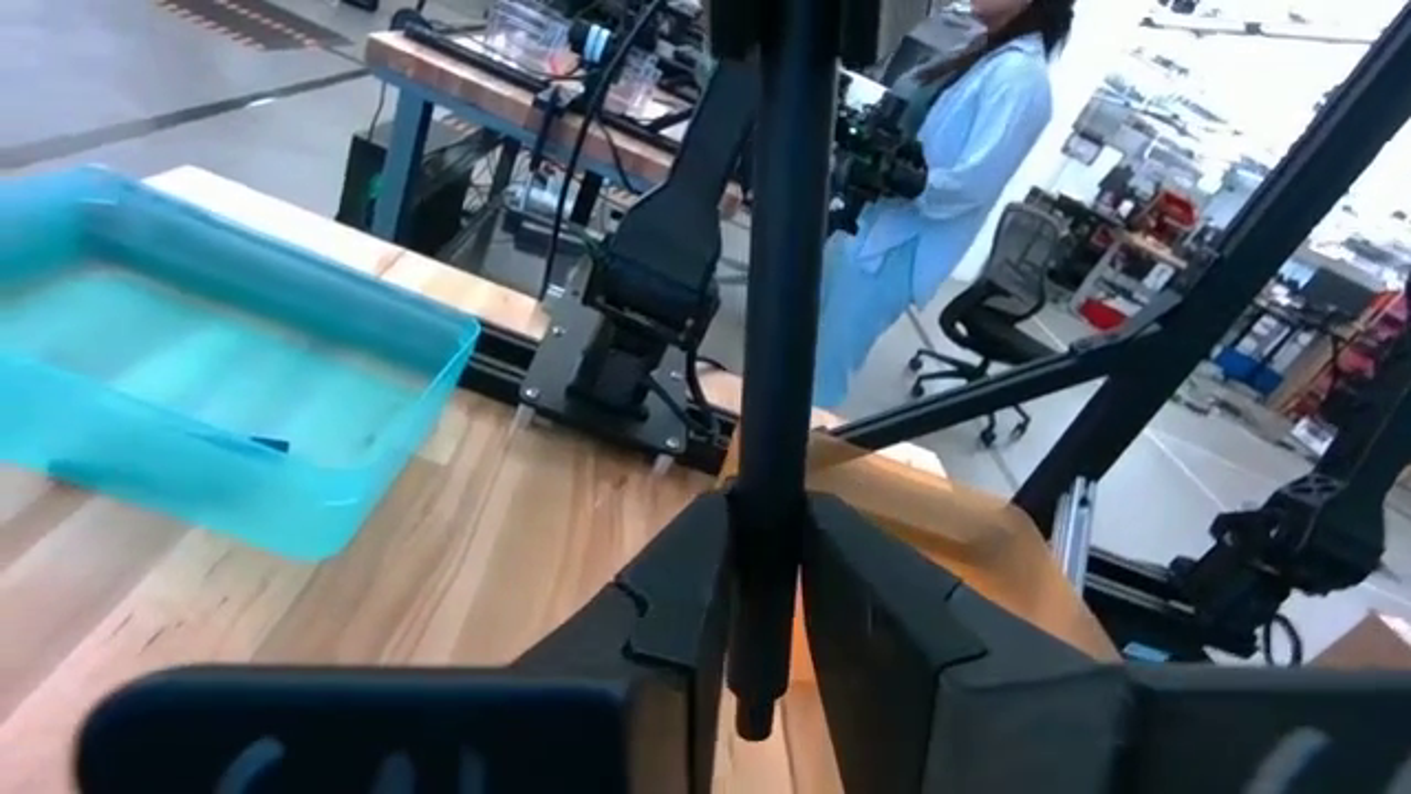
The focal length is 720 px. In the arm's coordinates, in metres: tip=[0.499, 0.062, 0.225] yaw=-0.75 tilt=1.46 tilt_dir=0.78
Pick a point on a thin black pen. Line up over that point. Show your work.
Thin black pen: pixel (763, 331)
Where the gripper would land: (776, 528)
Offset right in the image ~ -0.014 m
Offset up in the image ~ 0.001 m
Image right, in the arm's axes = (cos(yaw), sin(yaw)) = (cos(-0.75), sin(-0.75)) = (0.732, -0.682)
Image up, in the arm's axes = (-sin(yaw), cos(yaw)) = (0.682, 0.732)
Move = offset right * image right + offset up * image up = -0.014 * (0.732, -0.682) + 0.001 * (0.682, 0.732) = (-0.010, 0.010) m
Goal = tip + move = (0.499, 0.062) + (-0.010, 0.010) = (0.489, 0.072) m
Distance to move = sqrt((-0.010)**2 + 0.010**2) = 0.014 m
Already lined up (within 0.02 m)? 0.014 < 0.02, so yes
